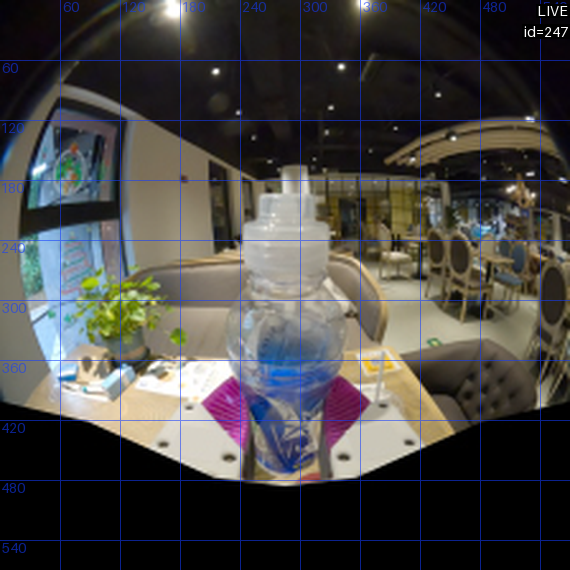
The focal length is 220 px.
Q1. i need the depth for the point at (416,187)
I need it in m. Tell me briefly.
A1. I'd say 5.31 m.

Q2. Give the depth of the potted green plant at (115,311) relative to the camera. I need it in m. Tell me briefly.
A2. Maybe 0.44 m.

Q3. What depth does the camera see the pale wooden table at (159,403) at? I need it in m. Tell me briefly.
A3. Depth: 0.39 m.

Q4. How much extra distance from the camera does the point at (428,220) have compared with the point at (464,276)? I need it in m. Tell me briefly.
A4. Roughly 3.69 m.

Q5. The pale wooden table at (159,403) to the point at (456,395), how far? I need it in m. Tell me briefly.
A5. The distance is about 0.99 m.

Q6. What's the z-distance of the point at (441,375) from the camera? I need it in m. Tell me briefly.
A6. Around 0.61 m.

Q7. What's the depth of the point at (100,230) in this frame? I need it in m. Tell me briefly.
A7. The depth is 1.29 m.

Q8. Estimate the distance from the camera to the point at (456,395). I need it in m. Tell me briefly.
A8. About 0.57 m.

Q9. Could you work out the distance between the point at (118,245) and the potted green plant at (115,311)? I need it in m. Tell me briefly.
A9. Looks like 1.59 m.

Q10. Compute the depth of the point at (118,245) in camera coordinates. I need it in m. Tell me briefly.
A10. I'd estimate 1.54 m.

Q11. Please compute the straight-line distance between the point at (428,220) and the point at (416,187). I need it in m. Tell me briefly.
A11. About 1.07 m.

